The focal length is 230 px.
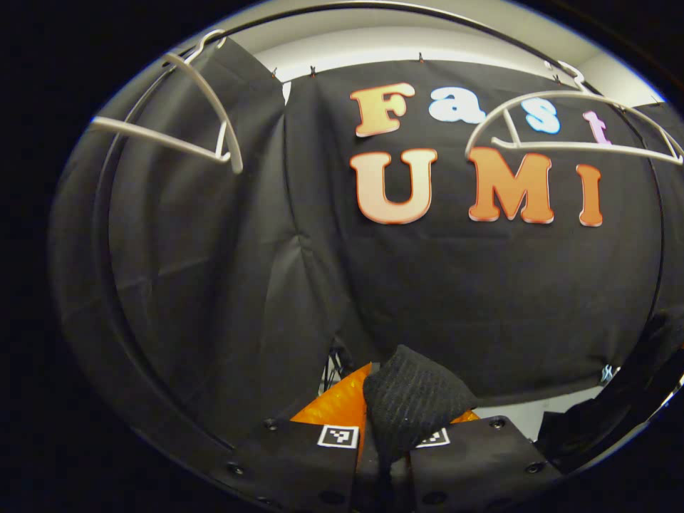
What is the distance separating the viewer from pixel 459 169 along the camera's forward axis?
0.720 meters

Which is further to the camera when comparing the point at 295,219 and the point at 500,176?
the point at 295,219

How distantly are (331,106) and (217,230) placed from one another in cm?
81.0

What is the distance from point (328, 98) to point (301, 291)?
1.029 metres

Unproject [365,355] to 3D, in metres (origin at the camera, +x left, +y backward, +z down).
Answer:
(-0.095, -0.976, 0.526)

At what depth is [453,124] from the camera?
0.706m

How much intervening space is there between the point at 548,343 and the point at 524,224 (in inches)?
23.03

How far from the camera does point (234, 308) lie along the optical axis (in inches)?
26.17

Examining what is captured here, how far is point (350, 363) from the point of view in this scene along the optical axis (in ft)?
3.119

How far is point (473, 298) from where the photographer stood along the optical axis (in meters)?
0.731

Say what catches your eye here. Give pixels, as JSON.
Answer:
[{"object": "curved black rail", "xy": [429, 14]}]

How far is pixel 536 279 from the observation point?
0.611 meters

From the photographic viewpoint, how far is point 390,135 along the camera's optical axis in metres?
0.824

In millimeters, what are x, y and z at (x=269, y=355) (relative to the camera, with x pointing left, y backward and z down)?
(279, -734, 398)

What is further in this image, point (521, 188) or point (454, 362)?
point (454, 362)

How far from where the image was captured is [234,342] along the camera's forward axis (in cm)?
63.2

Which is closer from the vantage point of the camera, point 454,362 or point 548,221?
point 548,221

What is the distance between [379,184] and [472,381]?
1072 mm
